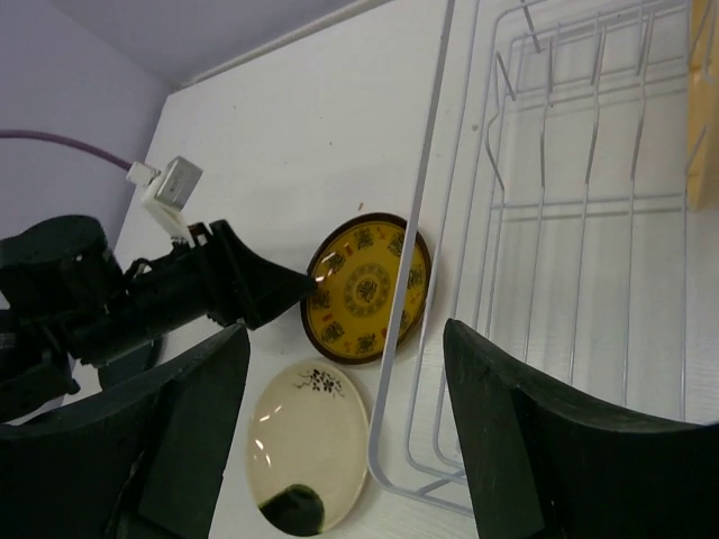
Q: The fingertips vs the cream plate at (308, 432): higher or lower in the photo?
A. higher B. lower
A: A.
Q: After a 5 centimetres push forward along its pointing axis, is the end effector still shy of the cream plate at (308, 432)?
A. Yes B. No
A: A.
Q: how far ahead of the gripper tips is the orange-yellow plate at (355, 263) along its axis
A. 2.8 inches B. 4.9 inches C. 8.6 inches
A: C.
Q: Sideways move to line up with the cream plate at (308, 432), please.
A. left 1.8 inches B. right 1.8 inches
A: A.
